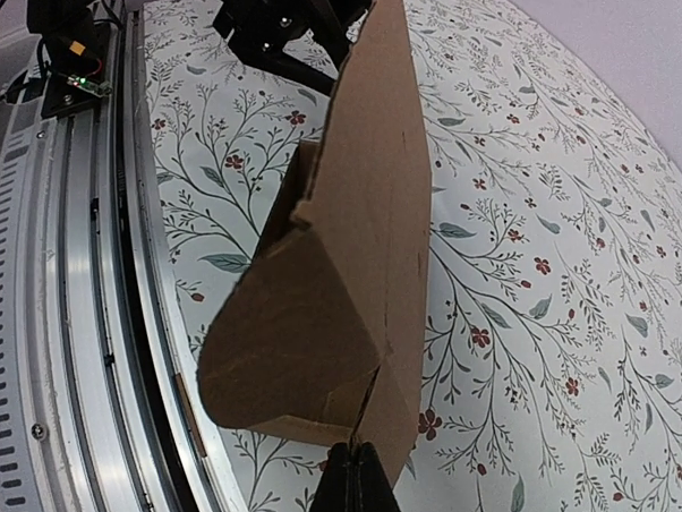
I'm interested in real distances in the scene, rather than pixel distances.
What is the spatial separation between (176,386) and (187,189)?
15.0cm

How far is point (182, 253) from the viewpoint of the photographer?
10.10 inches

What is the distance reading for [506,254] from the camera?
0.298 meters

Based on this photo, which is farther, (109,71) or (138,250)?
(109,71)

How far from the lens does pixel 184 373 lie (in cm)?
22.0

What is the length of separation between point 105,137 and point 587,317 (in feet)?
1.494

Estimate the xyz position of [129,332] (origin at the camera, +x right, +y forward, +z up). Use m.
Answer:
(-0.141, 0.228, -0.051)

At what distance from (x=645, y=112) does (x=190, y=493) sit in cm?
77.0

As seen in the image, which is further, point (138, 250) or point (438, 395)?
point (138, 250)

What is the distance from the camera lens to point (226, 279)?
0.253 meters

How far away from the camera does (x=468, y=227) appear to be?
1.003 feet

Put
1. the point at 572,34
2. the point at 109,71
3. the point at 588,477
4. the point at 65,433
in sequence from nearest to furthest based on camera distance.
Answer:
the point at 65,433
the point at 588,477
the point at 109,71
the point at 572,34

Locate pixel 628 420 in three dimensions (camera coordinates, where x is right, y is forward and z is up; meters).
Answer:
(0.235, 0.235, -0.135)

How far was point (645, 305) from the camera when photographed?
11.64 inches

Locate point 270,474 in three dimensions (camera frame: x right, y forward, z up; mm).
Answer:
(-41, 195, -125)

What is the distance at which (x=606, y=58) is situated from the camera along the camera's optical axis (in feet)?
1.670

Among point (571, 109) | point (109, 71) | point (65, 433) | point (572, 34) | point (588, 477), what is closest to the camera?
point (65, 433)

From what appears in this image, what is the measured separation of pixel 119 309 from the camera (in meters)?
0.229

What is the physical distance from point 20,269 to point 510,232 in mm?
400

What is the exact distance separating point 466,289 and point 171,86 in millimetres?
340

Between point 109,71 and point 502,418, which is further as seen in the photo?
point 109,71

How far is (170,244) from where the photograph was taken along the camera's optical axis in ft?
0.847

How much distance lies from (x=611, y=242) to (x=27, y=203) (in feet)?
1.801
